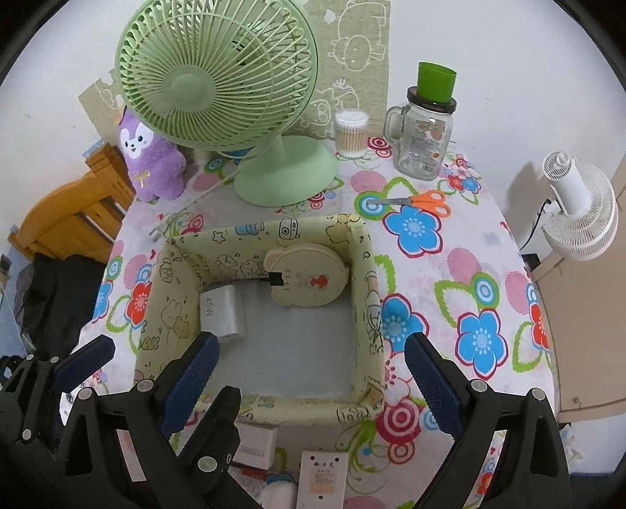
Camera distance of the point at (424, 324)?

24.0 cm

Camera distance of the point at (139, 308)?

28.9 cm

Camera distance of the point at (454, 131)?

39.2 cm

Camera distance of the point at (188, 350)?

8.9 cm

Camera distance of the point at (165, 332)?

19.0 cm

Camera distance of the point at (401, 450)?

17.9 cm

